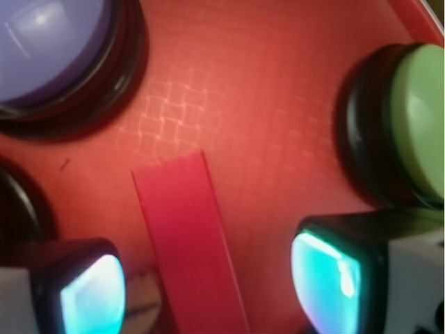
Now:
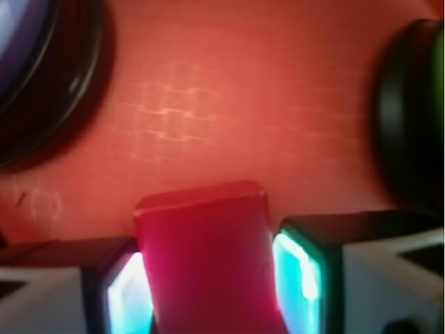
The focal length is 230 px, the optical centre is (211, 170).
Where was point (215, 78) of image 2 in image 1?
[223, 83]
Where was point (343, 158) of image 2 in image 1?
[316, 151]
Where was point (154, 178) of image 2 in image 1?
[172, 155]
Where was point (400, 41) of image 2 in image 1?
[368, 64]
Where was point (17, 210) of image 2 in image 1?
[60, 173]
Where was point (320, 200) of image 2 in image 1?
[297, 182]
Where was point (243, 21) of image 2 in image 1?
[248, 41]
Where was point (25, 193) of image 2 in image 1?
[69, 160]
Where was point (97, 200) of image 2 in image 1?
[127, 169]
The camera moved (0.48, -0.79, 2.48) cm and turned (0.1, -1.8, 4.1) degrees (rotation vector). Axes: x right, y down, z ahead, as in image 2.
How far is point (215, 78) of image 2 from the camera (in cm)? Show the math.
Same point in image 1: (223, 83)
Lens distortion: small
Corrected for the turn = (223, 83) rotated by (-0.1, 1.8, -4.1) degrees = (224, 82)
Disparity in x = 224 - 215 = 9 px, too small to triangulate
Estimated depth ≈ 7.8 cm
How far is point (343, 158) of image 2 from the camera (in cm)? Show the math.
Same point in image 1: (316, 151)
Lens distortion: small
Corrected for the turn = (316, 151) rotated by (-0.1, 1.8, -4.1) degrees = (323, 143)
Disparity in x = 323 - 343 = -20 px
Pixels from centre = 323 - 211 = 112 px
Depth = (focal length · move right - pixels from centre · move ahead) / disparity = (230 · 0.48 - 112 · 2.48) / (-20) = (110.4 - 277.76) / (-20) = -167.36 / (-20) = 8.4 cm
